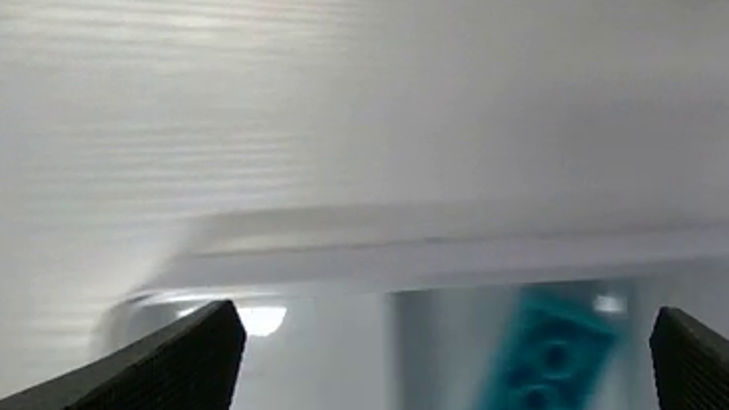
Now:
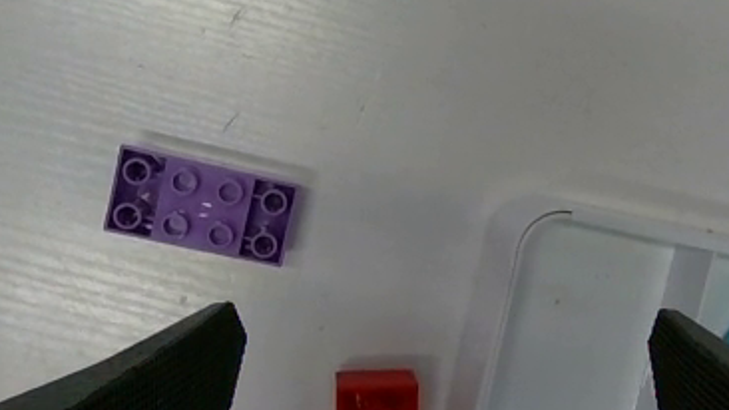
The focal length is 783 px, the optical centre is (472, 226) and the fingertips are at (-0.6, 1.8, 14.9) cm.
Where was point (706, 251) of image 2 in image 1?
[423, 291]
